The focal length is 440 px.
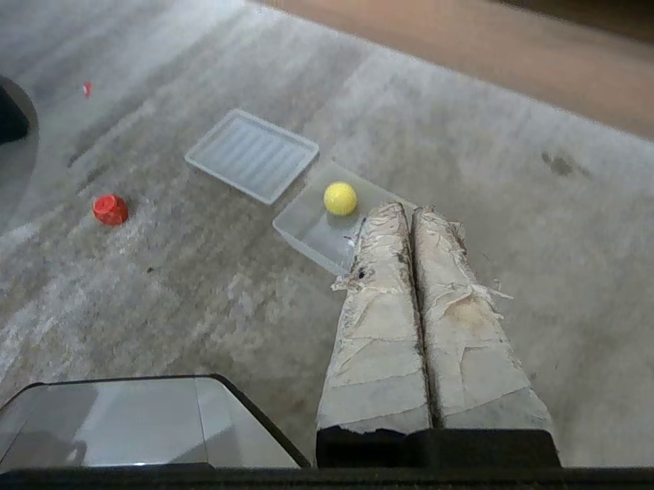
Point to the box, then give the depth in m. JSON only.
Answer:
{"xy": [303, 227], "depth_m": 0.895}

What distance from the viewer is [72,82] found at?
4.223ft

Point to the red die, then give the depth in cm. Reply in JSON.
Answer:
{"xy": [110, 209], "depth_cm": 94.9}

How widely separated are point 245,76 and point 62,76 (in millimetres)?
552

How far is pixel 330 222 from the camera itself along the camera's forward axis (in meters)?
0.89

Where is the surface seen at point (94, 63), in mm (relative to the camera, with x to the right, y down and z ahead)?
(-665, -522, 1323)

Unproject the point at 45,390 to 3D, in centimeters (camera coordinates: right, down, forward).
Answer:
(-32.6, 17.1, 53.8)

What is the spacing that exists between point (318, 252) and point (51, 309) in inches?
21.19

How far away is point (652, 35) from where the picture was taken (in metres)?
1.01

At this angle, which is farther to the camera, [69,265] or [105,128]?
[105,128]

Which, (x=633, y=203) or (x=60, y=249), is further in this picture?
(x=60, y=249)

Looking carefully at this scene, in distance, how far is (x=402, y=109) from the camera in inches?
39.95

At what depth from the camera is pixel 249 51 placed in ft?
4.04

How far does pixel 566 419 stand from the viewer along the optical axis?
62.9 cm

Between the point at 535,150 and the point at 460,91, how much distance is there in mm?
242

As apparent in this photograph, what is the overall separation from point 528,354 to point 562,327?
79 millimetres

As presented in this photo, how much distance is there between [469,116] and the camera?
969mm

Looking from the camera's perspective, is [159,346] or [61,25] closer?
[159,346]

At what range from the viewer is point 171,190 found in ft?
3.31
